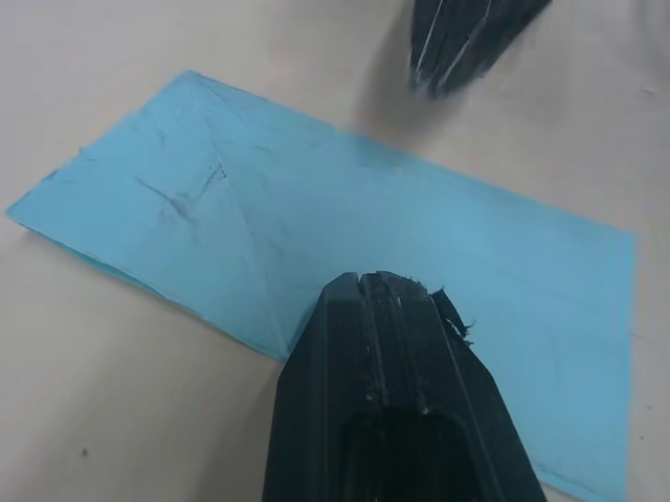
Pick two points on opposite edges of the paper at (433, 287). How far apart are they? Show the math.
True span ≈ 14.4 cm
Endpoints: (104, 136), (629, 378)
Span in the image = √((629 − 104)² + (378 − 136)²) = 578 px
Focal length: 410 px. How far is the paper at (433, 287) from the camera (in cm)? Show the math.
Distance from the camera = focal length × true span / span in the image = 410 × 14.4 / 578 = 10.2 cm
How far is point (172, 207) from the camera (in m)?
0.103
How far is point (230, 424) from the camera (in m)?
0.082
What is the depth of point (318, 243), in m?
0.102
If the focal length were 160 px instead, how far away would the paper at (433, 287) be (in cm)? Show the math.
Distance from the camera = focal length × true span / span in the image = 160 × 14.4 / 578 = 4.0 cm
